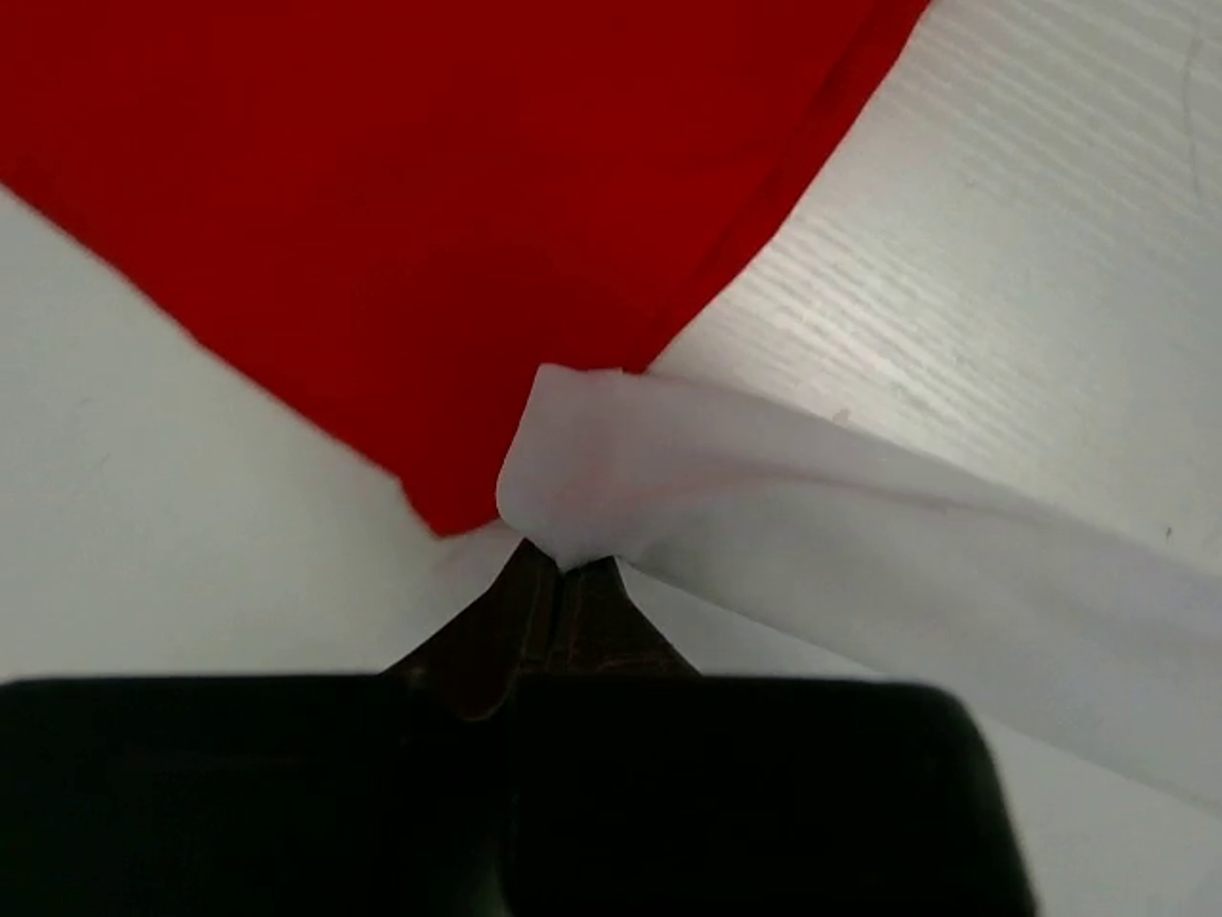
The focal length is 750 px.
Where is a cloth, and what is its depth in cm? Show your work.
Location: (787, 516)
Edges: (854, 660), (930, 458)
Size in the image = sqrt((930 - 854)^2 + (660 - 458)^2) = 216 px
Actual size: about 6.2 cm
Distance = focal length * actual size / size in the image = 750 * 6.2 / 216 = 21.5 cm
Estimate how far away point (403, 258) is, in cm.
19.2
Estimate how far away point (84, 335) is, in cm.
23.3
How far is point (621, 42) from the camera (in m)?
0.17
